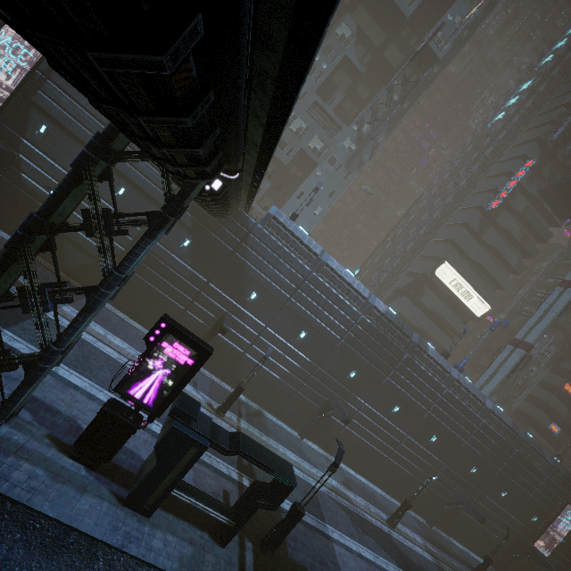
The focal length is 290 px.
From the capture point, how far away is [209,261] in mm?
22469

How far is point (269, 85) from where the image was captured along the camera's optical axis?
4.60 meters

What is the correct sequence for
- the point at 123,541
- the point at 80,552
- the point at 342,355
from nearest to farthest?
the point at 80,552 < the point at 123,541 < the point at 342,355

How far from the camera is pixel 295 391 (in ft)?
82.6

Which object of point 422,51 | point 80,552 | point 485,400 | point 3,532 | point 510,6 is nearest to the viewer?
point 3,532

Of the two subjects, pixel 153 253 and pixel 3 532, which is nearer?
pixel 3 532

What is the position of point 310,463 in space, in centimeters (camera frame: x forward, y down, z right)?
(2278, 1420, 203)

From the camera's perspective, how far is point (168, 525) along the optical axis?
10680 millimetres

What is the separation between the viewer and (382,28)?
35312 mm

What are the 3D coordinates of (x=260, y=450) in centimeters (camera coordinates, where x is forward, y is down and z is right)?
(1185, 683, -106)

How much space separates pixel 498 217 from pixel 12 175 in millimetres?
51523

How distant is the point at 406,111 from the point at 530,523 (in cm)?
5191

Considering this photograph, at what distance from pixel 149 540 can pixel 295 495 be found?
415 inches

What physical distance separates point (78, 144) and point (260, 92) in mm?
21264

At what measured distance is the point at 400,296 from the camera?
39344mm

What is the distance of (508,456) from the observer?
30.5m

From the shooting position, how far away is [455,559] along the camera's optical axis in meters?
26.8

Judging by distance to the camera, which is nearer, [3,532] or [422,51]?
[3,532]

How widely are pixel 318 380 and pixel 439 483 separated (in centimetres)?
1820

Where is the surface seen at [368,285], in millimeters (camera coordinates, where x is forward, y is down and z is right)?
(44719, 70, 12927)

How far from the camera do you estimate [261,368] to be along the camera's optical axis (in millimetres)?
24328

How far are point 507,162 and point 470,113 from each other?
3485cm

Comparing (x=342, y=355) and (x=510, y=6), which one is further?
(x=510, y=6)
